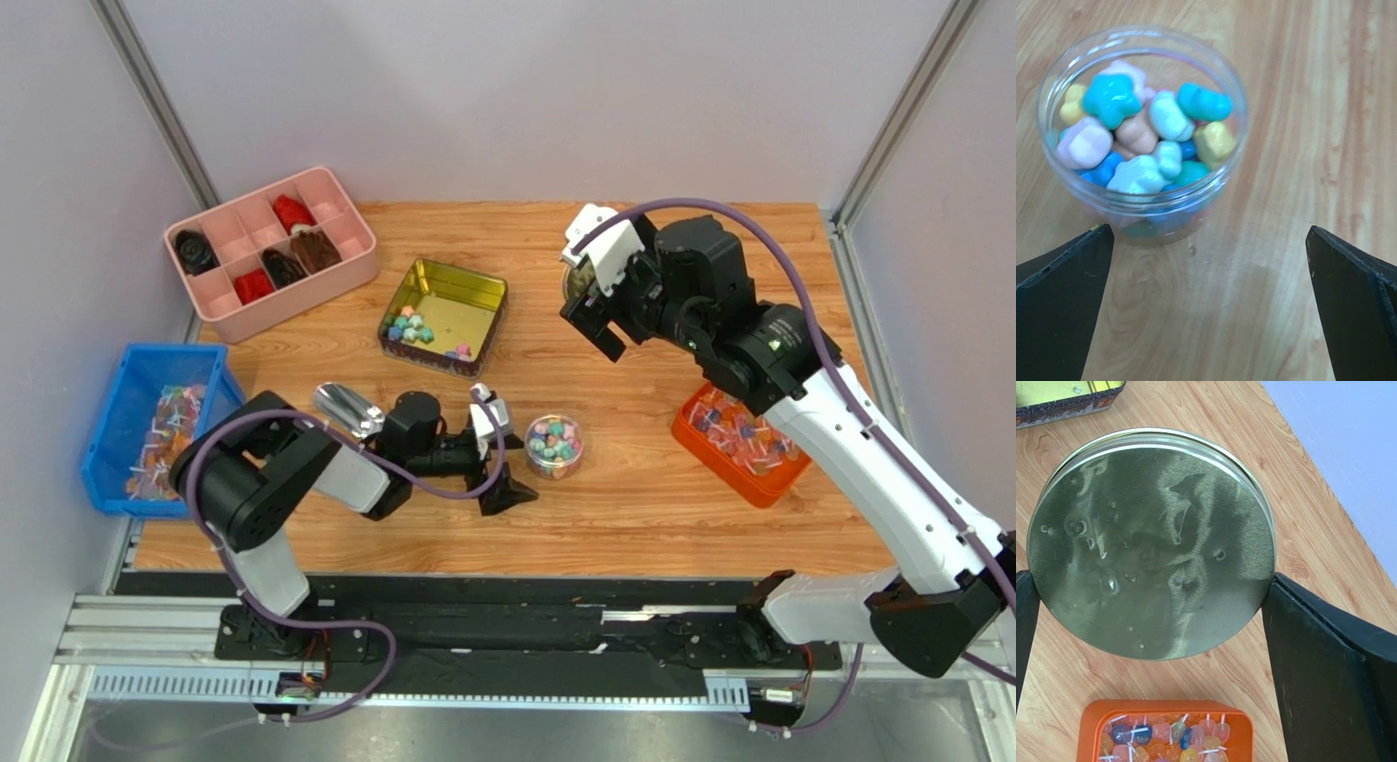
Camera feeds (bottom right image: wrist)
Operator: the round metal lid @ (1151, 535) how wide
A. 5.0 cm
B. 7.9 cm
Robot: B
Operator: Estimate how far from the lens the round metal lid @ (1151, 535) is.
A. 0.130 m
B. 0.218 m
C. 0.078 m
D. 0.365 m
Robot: A
